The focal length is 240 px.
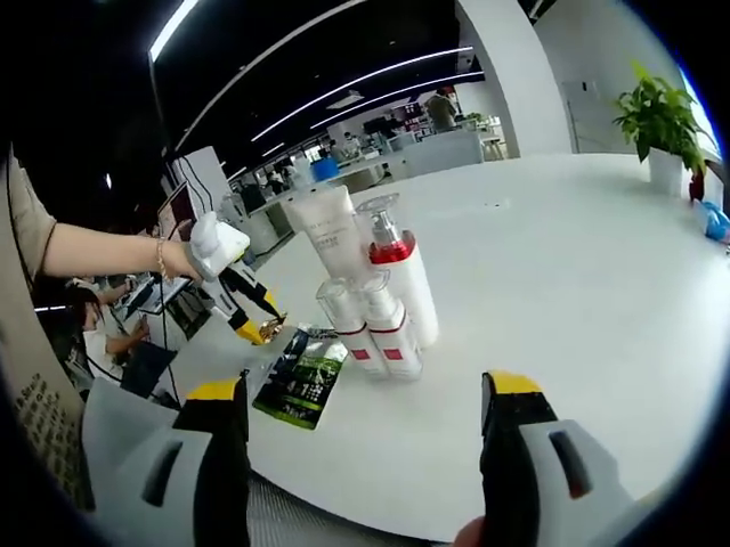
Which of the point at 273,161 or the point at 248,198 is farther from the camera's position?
the point at 273,161

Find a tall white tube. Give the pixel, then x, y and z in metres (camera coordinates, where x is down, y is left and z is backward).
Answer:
(329, 234), at (-0.035, 0.032, -0.220)

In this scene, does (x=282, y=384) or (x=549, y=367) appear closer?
(x=549, y=367)

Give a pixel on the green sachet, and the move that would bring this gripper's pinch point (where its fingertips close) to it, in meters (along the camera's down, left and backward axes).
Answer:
(299,376), offset (0.076, 0.091, -0.146)

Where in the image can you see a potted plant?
[659, 125]

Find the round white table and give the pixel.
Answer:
[570, 285]

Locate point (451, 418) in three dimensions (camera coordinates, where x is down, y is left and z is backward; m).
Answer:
(0.127, -0.076, -0.169)

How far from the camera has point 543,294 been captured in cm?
23.3

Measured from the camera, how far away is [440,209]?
58.7cm

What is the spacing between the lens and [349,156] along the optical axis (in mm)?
4713

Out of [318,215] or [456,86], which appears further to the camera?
[456,86]

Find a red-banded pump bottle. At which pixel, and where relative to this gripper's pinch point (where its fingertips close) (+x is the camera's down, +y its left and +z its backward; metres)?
[397, 279], offset (-0.049, -0.017, -0.073)

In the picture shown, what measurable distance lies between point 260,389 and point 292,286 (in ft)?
0.899

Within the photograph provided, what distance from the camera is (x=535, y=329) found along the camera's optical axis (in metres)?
0.202

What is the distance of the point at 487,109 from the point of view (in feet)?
11.841

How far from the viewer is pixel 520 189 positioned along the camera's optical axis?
51.7cm

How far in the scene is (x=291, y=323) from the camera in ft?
1.293

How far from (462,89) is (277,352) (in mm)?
5583

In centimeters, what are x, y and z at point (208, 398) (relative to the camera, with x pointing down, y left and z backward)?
(5.2, 6.4, -7.4)

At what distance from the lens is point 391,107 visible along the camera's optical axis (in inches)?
164.39

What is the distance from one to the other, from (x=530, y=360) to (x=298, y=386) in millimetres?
259

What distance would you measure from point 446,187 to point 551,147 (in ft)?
7.314
